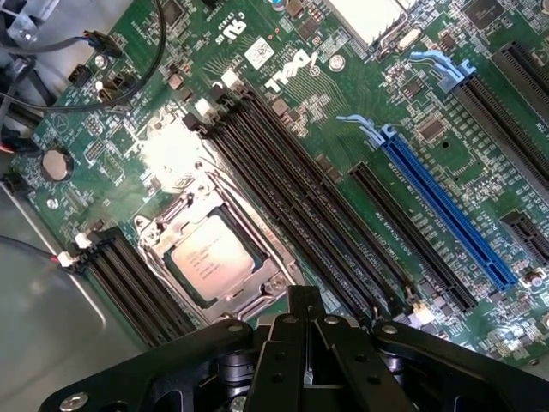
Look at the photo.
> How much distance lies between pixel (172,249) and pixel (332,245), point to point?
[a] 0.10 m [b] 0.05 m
[a] 0.10 m
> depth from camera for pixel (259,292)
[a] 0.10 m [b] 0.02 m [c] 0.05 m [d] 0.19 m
[d] 0.19 m
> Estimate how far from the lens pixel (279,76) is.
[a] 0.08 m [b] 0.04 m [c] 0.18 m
[c] 0.18 m
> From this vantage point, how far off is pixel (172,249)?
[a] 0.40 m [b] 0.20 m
[b] 0.20 m
